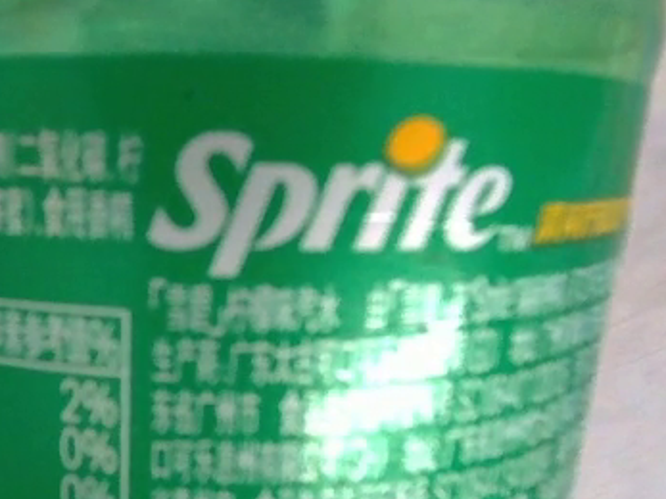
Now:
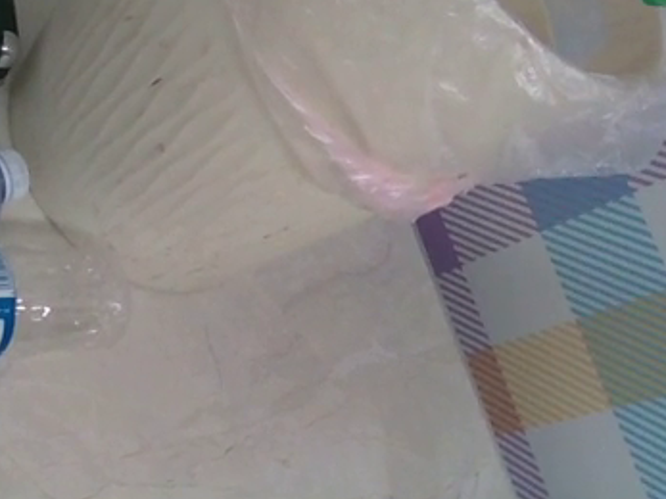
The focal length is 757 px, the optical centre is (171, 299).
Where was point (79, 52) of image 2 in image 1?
out of view
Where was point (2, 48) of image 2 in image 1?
out of view
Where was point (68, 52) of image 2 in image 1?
out of view
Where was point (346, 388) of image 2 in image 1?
out of view
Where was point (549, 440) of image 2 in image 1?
out of view
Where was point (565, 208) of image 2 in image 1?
out of view
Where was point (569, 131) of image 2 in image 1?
out of view
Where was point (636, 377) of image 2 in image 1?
out of view
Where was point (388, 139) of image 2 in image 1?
out of view
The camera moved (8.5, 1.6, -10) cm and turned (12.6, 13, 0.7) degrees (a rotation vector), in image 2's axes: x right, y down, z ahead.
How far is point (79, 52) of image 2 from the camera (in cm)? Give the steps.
In image 1: out of view, so can't triangulate
Estimated depth ≈ 41.1 cm
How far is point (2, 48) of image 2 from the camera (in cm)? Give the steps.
In image 1: out of view, so can't triangulate
Estimated depth ≈ 43.5 cm
